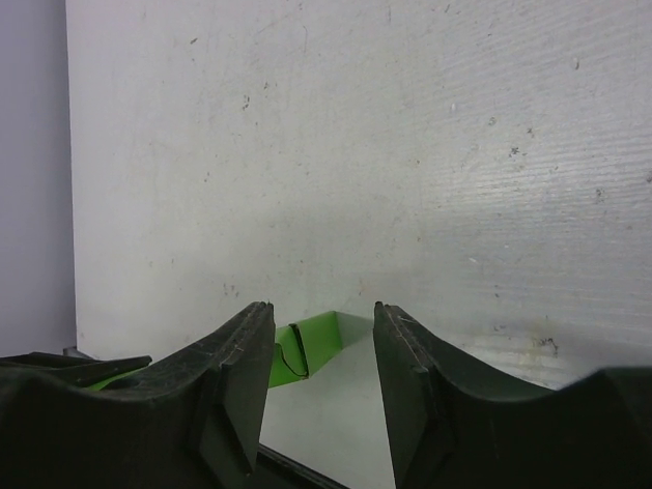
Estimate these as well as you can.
greater camera distance (the spot at pixel (614, 304), the spot at pixel (300, 275)): the spot at pixel (300, 275)
the spot at pixel (300, 275) distance from the spot at pixel (645, 121): 19.8 centimetres
camera depth of the spot at pixel (166, 150): 41.4 centimetres
depth at the spot at pixel (351, 407): 24.7 centimetres
range the spot at pixel (351, 407) to the spot at pixel (196, 438): 18.9 centimetres
